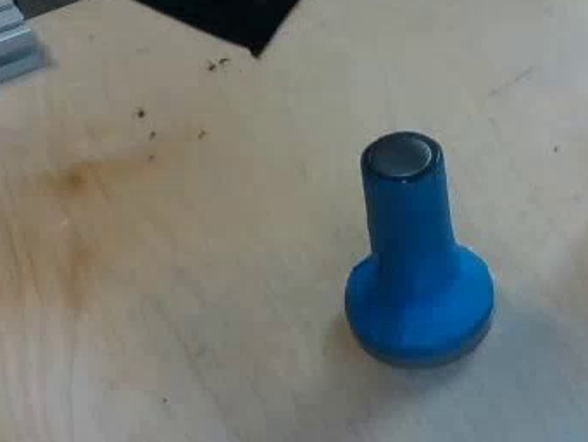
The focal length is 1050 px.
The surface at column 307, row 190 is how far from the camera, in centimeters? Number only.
42.1

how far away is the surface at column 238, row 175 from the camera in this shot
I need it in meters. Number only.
0.435

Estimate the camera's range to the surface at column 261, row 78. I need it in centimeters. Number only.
48.4

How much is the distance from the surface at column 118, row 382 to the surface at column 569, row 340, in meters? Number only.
0.153

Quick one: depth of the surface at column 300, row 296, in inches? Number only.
14.9

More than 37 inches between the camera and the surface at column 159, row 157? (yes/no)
No

